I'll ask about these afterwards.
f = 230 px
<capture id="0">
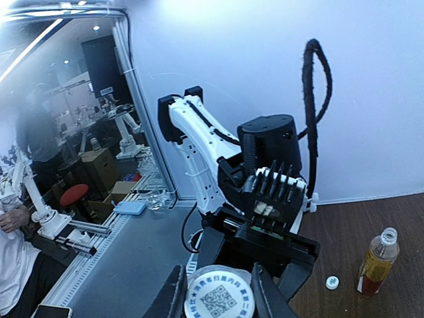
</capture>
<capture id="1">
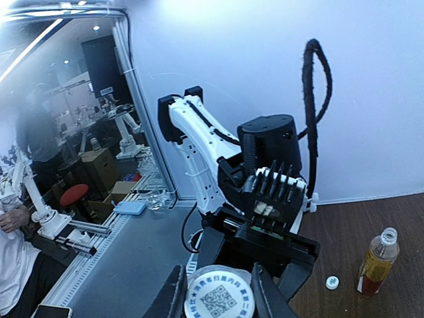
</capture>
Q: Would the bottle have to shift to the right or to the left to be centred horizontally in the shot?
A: Left.
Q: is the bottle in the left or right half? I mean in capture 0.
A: Right.
